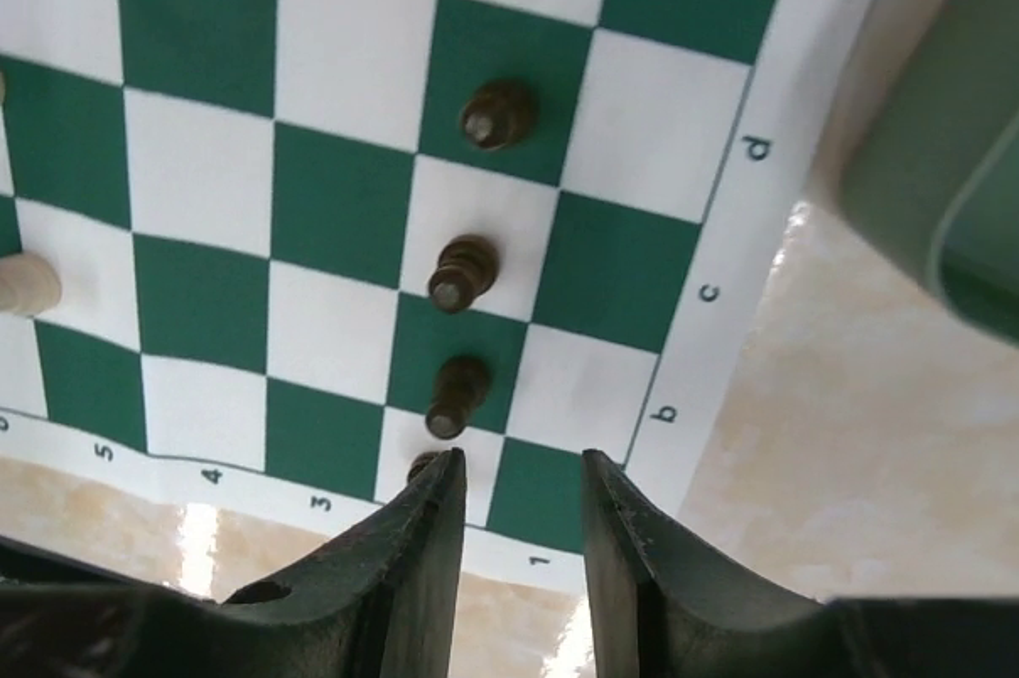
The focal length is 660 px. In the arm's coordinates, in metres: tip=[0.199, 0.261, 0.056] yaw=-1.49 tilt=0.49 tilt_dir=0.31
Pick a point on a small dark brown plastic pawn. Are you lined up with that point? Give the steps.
Small dark brown plastic pawn: pixel (463, 382)
Going straight down, the gripper lands at: (543, 386)
Gap right in the image ≈ -0.022 m
Gap up in the image ≈ 0.005 m
Image right, in the arm's axes = (cos(yaw), sin(yaw)) = (cos(-1.49), sin(-1.49)) = (0.081, -0.997)
Image up, in the arm's axes = (-sin(yaw), cos(yaw)) = (0.997, 0.081)
Move = gap right * image right + gap up * image up = -0.022 * (0.081, -0.997) + 0.005 * (0.997, 0.081) = (0.003, 0.022) m
New position = tip + move = (0.199, 0.261) + (0.003, 0.022) = (0.202, 0.283) m
Length of the move = sqrt(0.003^2 + 0.022^2) = 0.022 m
Lined up (within 0.02 m)? 0.022 >= 0.02, so no
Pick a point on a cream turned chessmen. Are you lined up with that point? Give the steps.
Cream turned chessmen: pixel (27, 277)
Going straight down, the gripper lands at: (543, 386)
Gap right in the image ≈ -0.146 m
Gap up in the image ≈ 0.028 m
Image right, in the arm's axes = (cos(yaw), sin(yaw)) = (cos(-1.49), sin(-1.49)) = (0.081, -0.997)
Image up, in the arm's axes = (-sin(yaw), cos(yaw)) = (0.997, 0.081)
Move = gap right * image right + gap up * image up = -0.146 * (0.081, -0.997) + 0.028 * (0.997, 0.081) = (0.016, 0.148) m
New position = tip + move = (0.199, 0.261) + (0.016, 0.148) = (0.215, 0.409) m
Length of the move = sqrt(0.016^2 + 0.148^2) = 0.149 m
Lined up (within 0.02 m)? 0.149 >= 0.02, so no
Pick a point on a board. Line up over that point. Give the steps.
Board: pixel (242, 174)
Going straight down, the gripper lands at: (543, 386)
Gap right in the image ≈ -0.081 m
Gap up in the image ≈ 0.057 m
Image right, in the arm's axes = (cos(yaw), sin(yaw)) = (cos(-1.49), sin(-1.49)) = (0.081, -0.997)
Image up, in the arm's axes = (-sin(yaw), cos(yaw)) = (0.997, 0.081)
Move = gap right * image right + gap up * image up = -0.081 * (0.081, -0.997) + 0.057 * (0.997, 0.081) = (0.050, 0.085) m
New position = tip + move = (0.199, 0.261) + (0.050, 0.085) = (0.249, 0.346) m
Length of the move = sqrt(0.050^2 + 0.085^2) = 0.099 m
Lined up before moving (within 0.02 m)? 0.099 >= 0.02, so no
